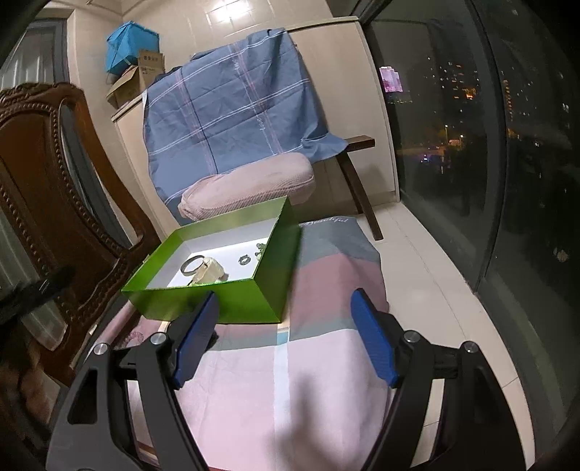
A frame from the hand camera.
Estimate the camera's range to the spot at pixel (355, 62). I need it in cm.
82.7 centimeters

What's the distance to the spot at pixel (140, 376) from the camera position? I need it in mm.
49 millimeters

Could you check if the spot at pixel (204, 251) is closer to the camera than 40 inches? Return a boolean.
true

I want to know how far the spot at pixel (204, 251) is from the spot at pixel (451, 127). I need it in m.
0.842 meters

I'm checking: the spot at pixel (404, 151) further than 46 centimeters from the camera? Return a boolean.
true

